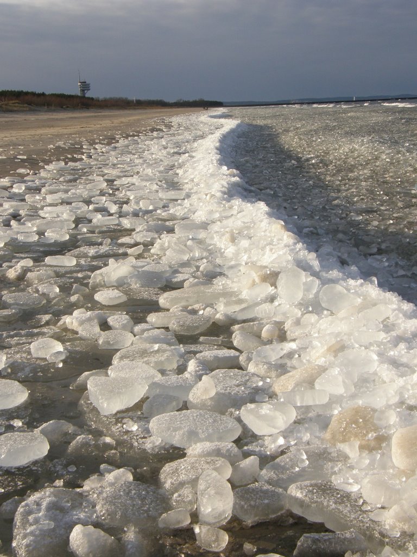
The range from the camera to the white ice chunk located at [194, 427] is 2.99m.
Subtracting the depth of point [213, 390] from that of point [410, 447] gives -0.51m.
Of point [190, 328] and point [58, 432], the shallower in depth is point [58, 432].
